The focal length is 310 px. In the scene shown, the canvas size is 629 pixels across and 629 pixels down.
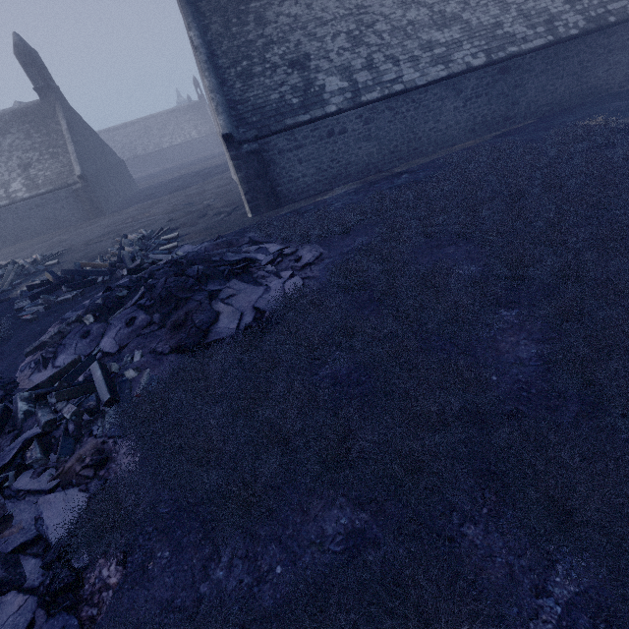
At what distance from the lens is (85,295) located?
11.0 m

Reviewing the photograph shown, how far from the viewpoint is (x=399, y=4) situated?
559 inches

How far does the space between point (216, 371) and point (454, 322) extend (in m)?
3.85

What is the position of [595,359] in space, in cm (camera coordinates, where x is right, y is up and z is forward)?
(322, -51, 361)

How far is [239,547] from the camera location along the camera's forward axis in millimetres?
3248

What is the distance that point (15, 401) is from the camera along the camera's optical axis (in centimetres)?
570

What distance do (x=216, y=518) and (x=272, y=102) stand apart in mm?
14385

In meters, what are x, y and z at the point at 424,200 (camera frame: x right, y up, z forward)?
(3.17, 3.29, 9.10)

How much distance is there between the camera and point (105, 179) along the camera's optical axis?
2933 centimetres

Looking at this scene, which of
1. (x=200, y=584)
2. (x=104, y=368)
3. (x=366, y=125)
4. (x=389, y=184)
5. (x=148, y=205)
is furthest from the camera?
(x=148, y=205)

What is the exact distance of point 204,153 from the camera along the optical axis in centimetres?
6225

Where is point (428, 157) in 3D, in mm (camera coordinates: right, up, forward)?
(5262, 7204, 14453)

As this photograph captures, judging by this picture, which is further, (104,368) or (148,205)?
(148,205)

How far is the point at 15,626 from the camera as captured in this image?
3027 millimetres

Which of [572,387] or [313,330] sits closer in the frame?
[572,387]

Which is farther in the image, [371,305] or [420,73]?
[420,73]

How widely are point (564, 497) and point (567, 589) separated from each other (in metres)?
0.64

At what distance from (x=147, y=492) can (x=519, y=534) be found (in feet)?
13.0

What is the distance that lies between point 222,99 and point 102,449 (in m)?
13.4

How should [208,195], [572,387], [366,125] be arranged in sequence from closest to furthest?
[572,387], [366,125], [208,195]

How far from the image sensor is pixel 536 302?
15.7 ft

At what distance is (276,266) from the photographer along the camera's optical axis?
8688 mm

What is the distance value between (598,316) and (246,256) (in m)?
7.64
